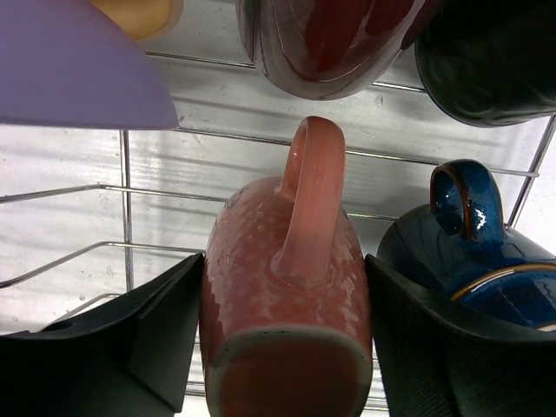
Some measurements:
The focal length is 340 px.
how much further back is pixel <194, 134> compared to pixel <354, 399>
84 millimetres.
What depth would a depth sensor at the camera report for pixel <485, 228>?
118 millimetres.
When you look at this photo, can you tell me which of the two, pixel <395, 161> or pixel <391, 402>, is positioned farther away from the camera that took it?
Pixel <395, 161>.
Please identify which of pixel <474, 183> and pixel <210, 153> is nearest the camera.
Pixel <474, 183>.
